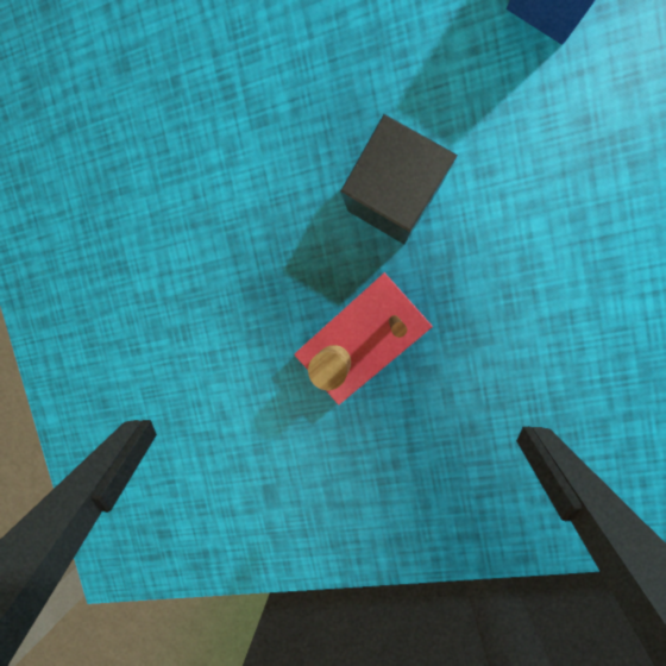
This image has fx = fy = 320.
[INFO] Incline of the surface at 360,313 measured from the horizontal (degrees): 0°
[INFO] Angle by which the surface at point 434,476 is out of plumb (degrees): 90°
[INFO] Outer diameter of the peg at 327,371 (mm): 20 mm
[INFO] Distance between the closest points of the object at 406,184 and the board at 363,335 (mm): 21 mm
